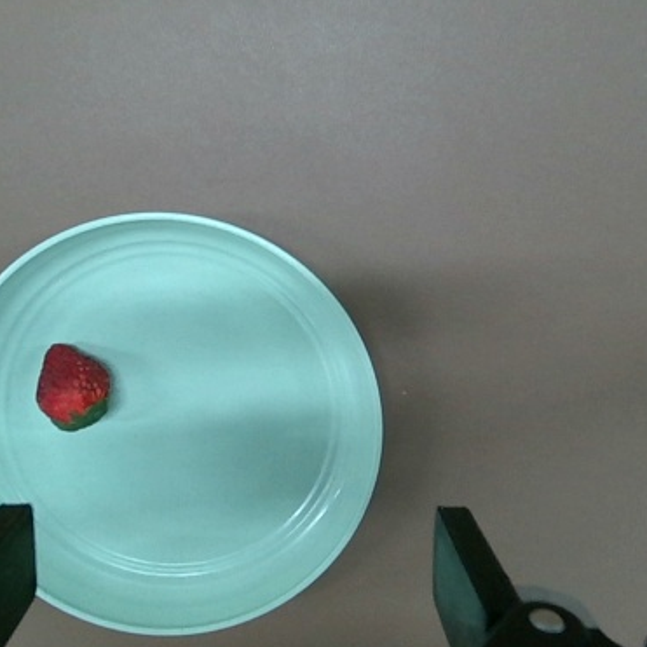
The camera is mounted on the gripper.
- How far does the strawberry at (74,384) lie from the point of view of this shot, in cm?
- 29.5 cm
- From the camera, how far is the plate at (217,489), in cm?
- 32.7 cm
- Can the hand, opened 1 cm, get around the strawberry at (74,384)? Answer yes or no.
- no
